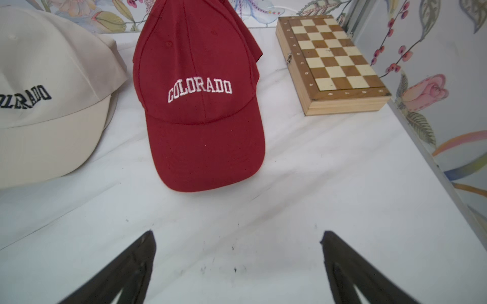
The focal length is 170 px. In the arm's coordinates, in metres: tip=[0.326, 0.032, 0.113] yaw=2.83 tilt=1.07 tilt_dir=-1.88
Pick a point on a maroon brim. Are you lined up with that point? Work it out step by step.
Maroon brim: at (207, 156)
Where the gripper would land if lowered straight down: (238, 256)
Error right in the image ≈ -0.039 m
Error up in the image ≈ 0.094 m
Image right, in the arm's axes = (cos(yaw), sin(yaw)) = (cos(2.83), sin(2.83)) = (-0.952, 0.307)
Image up, in the arm's axes = (-sin(yaw), cos(yaw)) = (-0.307, -0.952)
Move = error right × image right + error up × image up = -0.039 × (-0.952, 0.307) + 0.094 × (-0.307, -0.952) = (0.008, -0.101) m
New position = tip + move = (0.326, 0.032) + (0.008, -0.101) = (0.334, -0.069) m
Length of the move = √(0.008² + (-0.101)²) = 0.101 m
Lined up (within 0.02 m)? 0.101 ≥ 0.02, so no
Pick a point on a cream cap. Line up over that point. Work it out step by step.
Cream cap: at (47, 105)
Where the gripper would land if lowered straight down: (238, 256)
Error right in the image ≈ -0.247 m
Error up in the image ≈ 0.148 m
Image right, in the arm's axes = (cos(yaw), sin(yaw)) = (cos(2.83), sin(2.83)) = (-0.952, 0.307)
Image up, in the arm's axes = (-sin(yaw), cos(yaw)) = (-0.307, -0.952)
Move = error right × image right + error up × image up = -0.247 × (-0.952, 0.307) + 0.148 × (-0.307, -0.952) = (0.190, -0.217) m
New position = tip + move = (0.326, 0.032) + (0.190, -0.217) = (0.516, -0.185) m
Length of the move = √(0.190² + (-0.217)²) = 0.288 m
Lined up before moving (within 0.02 m)? 0.288 ≥ 0.02, so no
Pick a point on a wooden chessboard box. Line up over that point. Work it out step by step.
Wooden chessboard box: at (331, 63)
Where the gripper would land if lowered straight down: (238, 256)
Error right in the image ≈ 0.156 m
Error up in the image ≈ 0.260 m
Image right, in the arm's axes = (cos(yaw), sin(yaw)) = (cos(2.83), sin(2.83)) = (-0.952, 0.307)
Image up, in the arm's axes = (-sin(yaw), cos(yaw)) = (-0.307, -0.952)
Move = error right × image right + error up × image up = 0.156 × (-0.952, 0.307) + 0.260 × (-0.307, -0.952) = (-0.228, -0.200) m
New position = tip + move = (0.326, 0.032) + (-0.228, -0.200) = (0.098, -0.168) m
Length of the move = √((-0.228)² + (-0.200)²) = 0.303 m
Lined up before moving (within 0.02 m)? 0.303 ≥ 0.02, so no
